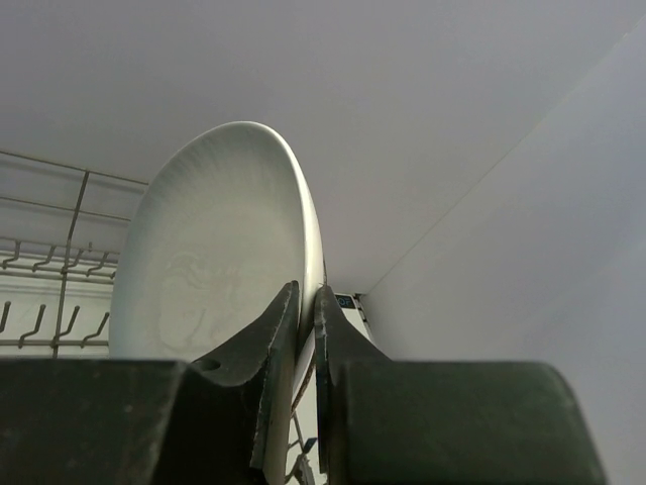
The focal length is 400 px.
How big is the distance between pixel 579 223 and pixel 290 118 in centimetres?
43.9

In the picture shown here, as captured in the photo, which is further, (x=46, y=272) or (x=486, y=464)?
(x=46, y=272)

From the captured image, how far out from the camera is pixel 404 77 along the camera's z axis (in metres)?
0.51

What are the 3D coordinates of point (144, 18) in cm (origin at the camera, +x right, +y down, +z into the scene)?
(-16.9, -21.8, 37.0)

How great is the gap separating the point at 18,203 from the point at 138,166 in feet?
0.47

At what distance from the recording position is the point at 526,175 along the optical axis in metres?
0.64

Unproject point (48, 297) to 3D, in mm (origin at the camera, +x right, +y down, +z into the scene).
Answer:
(-337, 60, 480)

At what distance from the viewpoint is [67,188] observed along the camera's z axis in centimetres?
47.0

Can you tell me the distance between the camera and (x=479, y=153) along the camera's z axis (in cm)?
65.2

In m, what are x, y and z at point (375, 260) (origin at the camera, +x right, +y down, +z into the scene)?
(0.106, 0.023, 0.797)

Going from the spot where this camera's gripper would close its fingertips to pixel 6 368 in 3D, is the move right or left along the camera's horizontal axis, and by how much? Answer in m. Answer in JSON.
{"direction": "left", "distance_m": 0.022}

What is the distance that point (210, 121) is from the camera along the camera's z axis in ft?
1.54

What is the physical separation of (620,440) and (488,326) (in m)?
0.22

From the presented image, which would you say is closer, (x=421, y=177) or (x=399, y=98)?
(x=399, y=98)

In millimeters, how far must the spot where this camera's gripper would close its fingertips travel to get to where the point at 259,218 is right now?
98

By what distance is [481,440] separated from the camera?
0.103ft

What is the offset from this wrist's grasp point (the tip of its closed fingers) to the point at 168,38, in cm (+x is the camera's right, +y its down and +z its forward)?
(-14.8, -22.5, 24.0)

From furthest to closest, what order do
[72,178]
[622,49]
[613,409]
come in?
[622,49]
[613,409]
[72,178]

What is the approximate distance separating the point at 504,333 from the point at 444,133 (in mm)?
330

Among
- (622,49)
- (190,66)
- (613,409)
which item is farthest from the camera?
(622,49)

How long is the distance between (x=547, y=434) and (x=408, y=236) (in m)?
0.76

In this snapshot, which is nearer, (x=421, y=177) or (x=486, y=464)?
(x=486, y=464)

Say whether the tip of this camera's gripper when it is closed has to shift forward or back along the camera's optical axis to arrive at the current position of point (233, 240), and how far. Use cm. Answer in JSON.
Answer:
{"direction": "forward", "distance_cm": 10.3}

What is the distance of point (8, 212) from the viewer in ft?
1.53

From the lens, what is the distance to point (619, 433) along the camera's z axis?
497mm

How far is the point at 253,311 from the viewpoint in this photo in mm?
225

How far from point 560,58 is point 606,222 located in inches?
9.44
